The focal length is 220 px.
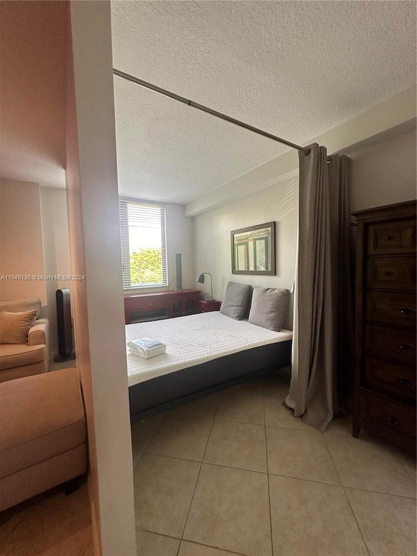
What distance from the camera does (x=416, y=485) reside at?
1289mm

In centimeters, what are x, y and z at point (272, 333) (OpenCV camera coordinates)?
(67, 58, 229)

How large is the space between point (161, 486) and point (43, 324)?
7.25 ft

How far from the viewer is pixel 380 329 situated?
147 centimetres

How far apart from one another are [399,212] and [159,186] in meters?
2.81

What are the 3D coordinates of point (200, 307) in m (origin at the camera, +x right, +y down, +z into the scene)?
(-0.15, 0.53, 3.92)

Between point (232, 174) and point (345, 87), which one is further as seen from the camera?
point (232, 174)

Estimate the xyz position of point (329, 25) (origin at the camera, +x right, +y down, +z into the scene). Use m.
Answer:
(0.59, -1.23, 1.07)

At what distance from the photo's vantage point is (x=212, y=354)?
1.80m

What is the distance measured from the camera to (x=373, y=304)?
4.94ft

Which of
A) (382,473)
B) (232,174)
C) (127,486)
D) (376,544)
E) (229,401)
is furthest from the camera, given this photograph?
(232,174)

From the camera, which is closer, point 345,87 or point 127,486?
point 127,486

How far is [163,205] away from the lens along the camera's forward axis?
408 centimetres

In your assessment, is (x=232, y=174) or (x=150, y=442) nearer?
(x=150, y=442)

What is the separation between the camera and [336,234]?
1906 mm

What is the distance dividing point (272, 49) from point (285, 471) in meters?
2.49

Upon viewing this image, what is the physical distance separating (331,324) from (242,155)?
1897 millimetres

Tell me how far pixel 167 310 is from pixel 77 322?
6.70 feet

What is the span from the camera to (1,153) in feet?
6.72

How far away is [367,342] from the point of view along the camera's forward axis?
1549 millimetres

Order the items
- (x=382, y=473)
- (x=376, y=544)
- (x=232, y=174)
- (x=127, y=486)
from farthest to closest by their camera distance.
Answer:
(x=232, y=174) → (x=382, y=473) → (x=376, y=544) → (x=127, y=486)

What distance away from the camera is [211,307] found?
3.64m

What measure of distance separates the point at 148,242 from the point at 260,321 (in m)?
2.49
